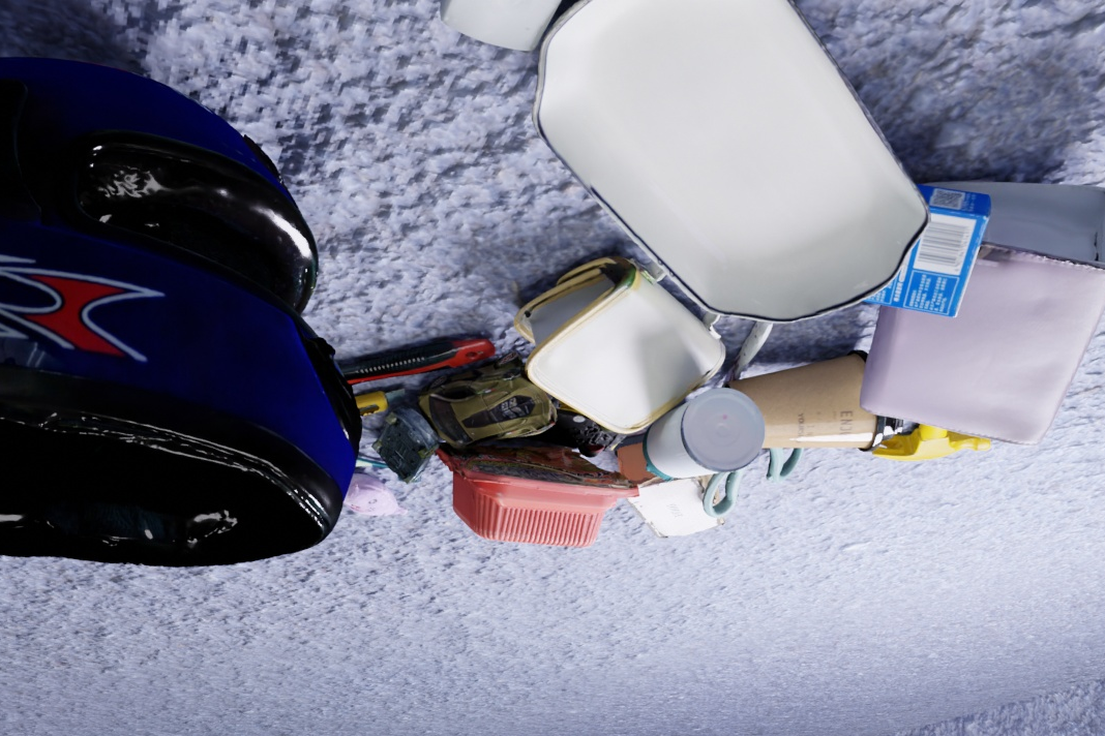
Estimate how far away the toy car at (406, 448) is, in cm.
89.9
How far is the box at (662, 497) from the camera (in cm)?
103.0
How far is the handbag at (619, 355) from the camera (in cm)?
75.6
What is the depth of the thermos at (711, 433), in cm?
84.3
